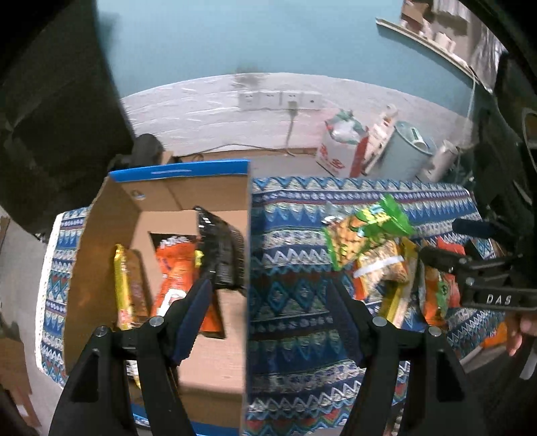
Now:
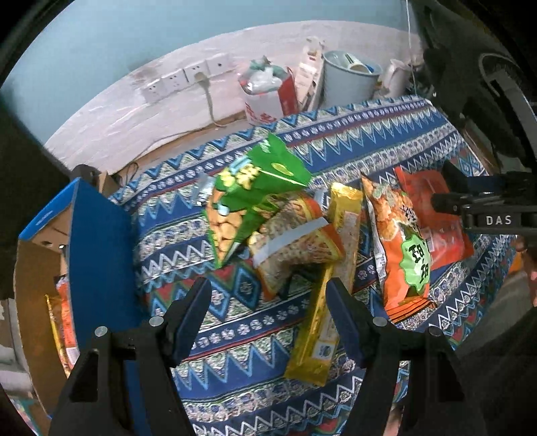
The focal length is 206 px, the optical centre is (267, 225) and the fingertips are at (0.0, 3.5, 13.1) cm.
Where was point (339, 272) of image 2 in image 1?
[404, 292]
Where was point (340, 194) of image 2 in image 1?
[407, 244]
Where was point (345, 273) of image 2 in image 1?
[406, 294]
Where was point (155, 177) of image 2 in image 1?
[285, 187]
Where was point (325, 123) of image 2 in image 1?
[403, 193]
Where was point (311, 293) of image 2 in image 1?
[382, 303]
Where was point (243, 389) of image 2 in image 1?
[330, 364]
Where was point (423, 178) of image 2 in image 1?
[453, 248]
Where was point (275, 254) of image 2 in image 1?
[380, 269]
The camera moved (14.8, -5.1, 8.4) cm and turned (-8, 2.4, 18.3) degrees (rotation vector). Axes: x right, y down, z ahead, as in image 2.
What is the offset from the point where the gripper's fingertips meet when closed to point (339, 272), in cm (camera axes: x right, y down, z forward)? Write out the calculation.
Same point in image 1: (404, 292)
Lens distortion: too large to triangulate
Depth ≈ 18.5 cm
Right of the camera ≈ 6.9 cm
Down from the camera ≈ 4.5 cm
From the fingertips = (right, down, depth) - fingertips = (6.9, 4.5, 18.5) - (0.0, 3.5, 13.1) = (6.9, 1.0, 5.4) cm
Is that point where the fingertips would close? no
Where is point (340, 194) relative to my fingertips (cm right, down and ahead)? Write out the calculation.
Same point in image 1: (407, 244)
Lens distortion: too large to triangulate
Depth ≈ 23.5 cm
Right of the camera ≈ 8.8 cm
Down from the camera ≈ -3.7 cm
From the fingertips = (right, down, depth) - fingertips = (8.8, -3.7, 23.5) - (0.0, 3.5, 13.1) = (8.8, -7.2, 10.4) cm
Is that point where the fingertips would close? no
